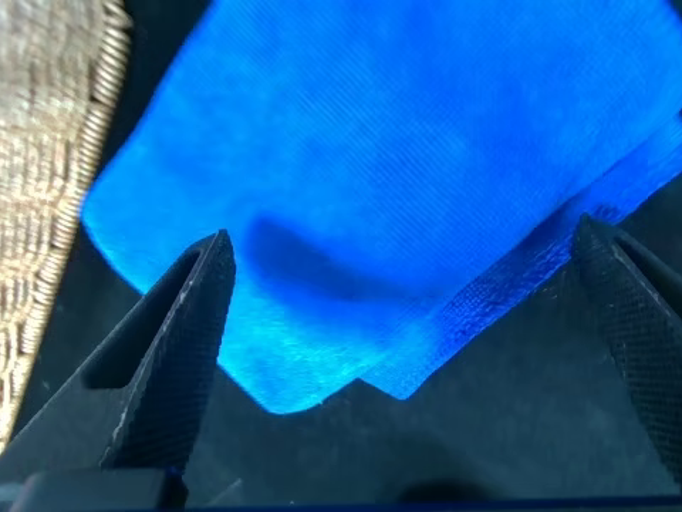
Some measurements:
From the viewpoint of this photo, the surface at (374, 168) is 12 centimetres away.
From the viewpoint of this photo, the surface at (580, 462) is 16 centimetres away.
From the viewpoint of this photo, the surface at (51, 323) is 22 centimetres away.
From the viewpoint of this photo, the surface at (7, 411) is 24 centimetres away.
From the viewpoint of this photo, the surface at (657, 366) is 8 centimetres away.
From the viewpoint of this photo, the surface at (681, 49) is 10 centimetres away.
